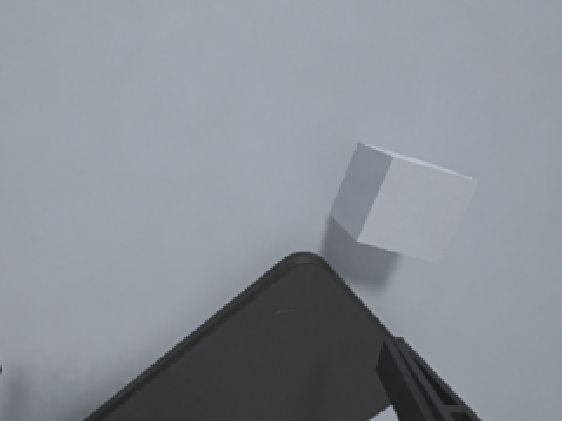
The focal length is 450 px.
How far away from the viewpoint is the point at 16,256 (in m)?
0.143

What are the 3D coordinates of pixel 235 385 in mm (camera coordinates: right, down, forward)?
(-18, 67, 168)

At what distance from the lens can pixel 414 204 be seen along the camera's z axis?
140mm

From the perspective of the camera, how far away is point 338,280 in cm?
16.4

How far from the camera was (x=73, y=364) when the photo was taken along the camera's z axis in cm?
16.0

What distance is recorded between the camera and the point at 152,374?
0.161 m

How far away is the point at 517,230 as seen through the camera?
181 mm

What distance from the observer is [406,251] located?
0.144 meters

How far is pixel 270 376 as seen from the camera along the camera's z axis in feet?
0.557

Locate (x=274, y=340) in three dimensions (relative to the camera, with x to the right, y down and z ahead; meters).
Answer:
(-0.004, 0.048, 0.165)

